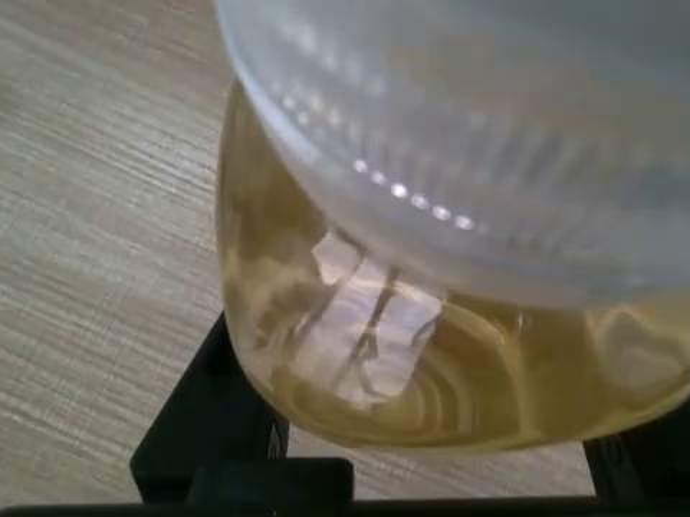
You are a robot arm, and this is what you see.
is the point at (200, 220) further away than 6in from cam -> Yes.
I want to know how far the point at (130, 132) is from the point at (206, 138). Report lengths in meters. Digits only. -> 0.033
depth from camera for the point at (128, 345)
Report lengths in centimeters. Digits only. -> 19.2
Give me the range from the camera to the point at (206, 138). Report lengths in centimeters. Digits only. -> 20.9
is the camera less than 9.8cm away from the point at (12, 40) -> No.
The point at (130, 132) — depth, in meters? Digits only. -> 0.211
